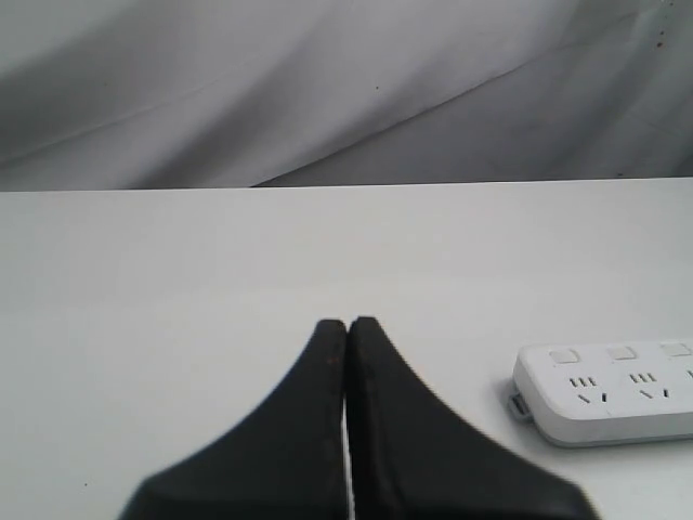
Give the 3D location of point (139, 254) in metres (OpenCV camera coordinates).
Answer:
(-0.206, 0.018, 0.537)

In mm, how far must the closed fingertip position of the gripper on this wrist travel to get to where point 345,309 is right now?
344

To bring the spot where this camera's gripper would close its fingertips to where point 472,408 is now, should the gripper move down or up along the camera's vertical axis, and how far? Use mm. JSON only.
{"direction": "down", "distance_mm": 86}

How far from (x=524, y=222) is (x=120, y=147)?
0.638m

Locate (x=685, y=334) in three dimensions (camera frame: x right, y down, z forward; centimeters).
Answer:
(28.1, 8.1, 44.3)

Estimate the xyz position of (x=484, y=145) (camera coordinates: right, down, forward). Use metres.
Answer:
(0.258, -0.166, 0.985)

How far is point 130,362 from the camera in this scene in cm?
40.0

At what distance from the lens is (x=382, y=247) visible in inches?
21.95

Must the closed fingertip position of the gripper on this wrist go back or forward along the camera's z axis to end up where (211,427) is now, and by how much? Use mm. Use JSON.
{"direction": "forward", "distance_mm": 228}

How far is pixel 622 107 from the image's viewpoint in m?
0.994

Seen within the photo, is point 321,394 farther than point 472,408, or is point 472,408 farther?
point 472,408

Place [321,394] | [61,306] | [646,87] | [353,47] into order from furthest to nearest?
[646,87], [353,47], [61,306], [321,394]

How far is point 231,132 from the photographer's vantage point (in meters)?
0.888

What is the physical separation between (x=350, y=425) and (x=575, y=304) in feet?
1.384

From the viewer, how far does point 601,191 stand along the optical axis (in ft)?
2.291

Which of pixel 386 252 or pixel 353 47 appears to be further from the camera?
pixel 353 47

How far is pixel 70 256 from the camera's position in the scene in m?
0.530

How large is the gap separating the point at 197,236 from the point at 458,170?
58.2 cm

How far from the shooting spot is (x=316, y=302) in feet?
1.539

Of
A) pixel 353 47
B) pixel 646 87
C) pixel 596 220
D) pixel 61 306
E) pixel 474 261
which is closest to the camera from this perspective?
pixel 61 306

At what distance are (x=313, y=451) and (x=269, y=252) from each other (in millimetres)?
484

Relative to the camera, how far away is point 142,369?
393 mm

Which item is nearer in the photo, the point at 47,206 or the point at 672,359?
the point at 672,359

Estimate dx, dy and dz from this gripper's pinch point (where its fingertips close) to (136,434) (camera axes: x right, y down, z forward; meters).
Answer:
(-0.134, 0.094, 0.222)

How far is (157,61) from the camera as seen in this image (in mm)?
812

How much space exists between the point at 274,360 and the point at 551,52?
770 mm

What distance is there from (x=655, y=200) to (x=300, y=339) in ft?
1.668
